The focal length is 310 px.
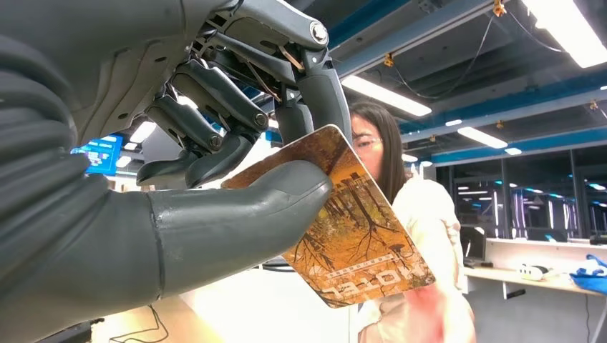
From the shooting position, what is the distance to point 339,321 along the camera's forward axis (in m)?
0.44

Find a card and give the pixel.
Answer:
(358, 244)

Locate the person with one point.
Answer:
[429, 215]
